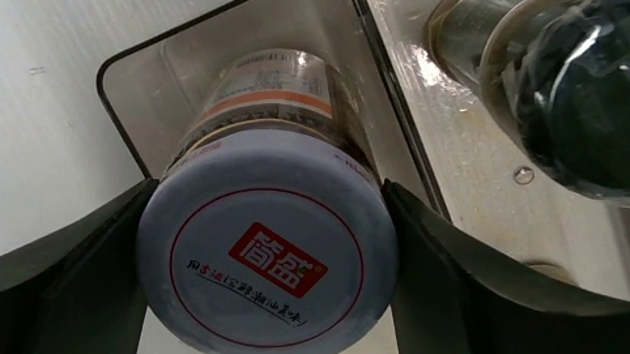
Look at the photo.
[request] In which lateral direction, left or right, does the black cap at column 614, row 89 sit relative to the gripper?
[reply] right
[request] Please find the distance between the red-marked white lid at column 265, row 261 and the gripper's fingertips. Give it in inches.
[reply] about 1.4 inches
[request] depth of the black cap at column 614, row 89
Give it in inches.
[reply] about 3.7 inches
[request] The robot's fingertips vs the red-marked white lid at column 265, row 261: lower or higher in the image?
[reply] higher
